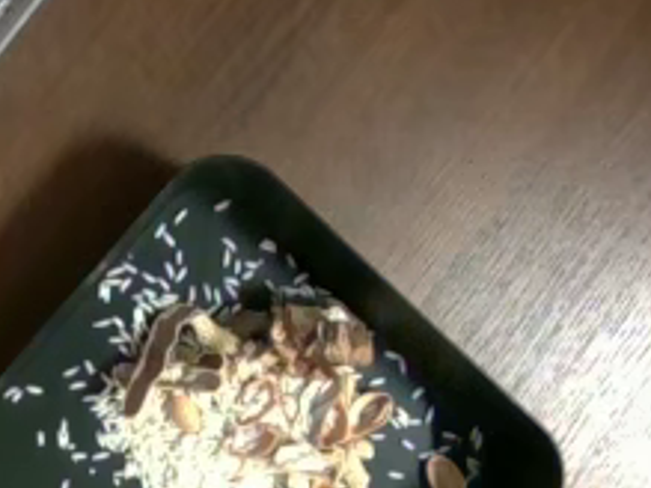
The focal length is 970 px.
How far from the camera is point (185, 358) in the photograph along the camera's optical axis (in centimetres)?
36.0

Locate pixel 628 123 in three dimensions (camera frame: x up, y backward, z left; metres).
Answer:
(0.049, -0.428, -0.119)

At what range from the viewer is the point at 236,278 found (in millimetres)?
370

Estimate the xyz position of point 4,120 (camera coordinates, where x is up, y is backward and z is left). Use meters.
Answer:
(0.047, -0.347, 0.120)

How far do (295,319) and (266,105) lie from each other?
84 millimetres

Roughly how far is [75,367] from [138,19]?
0.134m

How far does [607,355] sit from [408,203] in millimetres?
106

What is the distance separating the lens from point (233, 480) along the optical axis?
1.210 feet

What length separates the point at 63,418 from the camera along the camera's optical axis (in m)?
0.354

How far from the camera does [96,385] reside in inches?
14.05

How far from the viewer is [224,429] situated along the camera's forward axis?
36.3 cm

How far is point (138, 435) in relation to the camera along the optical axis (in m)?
0.360

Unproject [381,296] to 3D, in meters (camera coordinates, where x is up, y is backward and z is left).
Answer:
(-0.019, -0.359, -0.018)

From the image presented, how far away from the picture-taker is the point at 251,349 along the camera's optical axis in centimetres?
36.3

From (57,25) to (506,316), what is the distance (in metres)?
0.213

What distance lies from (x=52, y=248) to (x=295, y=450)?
120 mm

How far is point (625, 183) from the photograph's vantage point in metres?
0.428

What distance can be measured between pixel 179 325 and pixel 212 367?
20 millimetres
